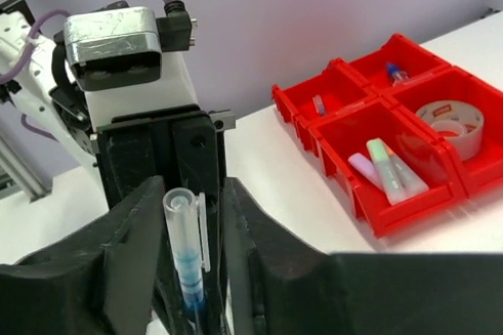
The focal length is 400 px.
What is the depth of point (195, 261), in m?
0.161
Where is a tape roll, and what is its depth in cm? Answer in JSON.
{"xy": [452, 117], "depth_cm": 58.6}
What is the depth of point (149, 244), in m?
0.111
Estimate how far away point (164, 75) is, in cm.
20.7
